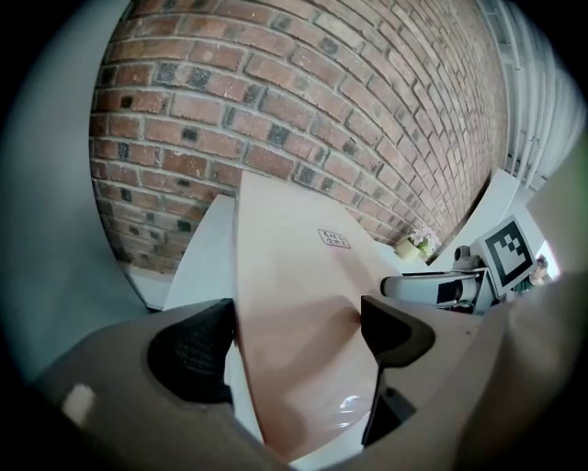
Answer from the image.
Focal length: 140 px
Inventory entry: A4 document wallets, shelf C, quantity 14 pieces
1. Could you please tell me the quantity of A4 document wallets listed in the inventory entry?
The listed quantity is 14 pieces.
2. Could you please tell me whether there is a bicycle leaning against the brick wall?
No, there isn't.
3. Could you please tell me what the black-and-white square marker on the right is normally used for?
It is normally used to help a camera work out position and orientation.
4. Give me the depth of the point at (393, 147). Tell me briefly.
The depth of the point at (393, 147) is 31.8 cm.
5. How far does the folder at pixel (294, 276) lie from the point of view of this shot? Answer in a sentence.
From where the picture was taken, the folder at pixel (294, 276) is about 10.3 cm away.
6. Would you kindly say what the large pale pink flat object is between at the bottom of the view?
The two black gripper fingertips.
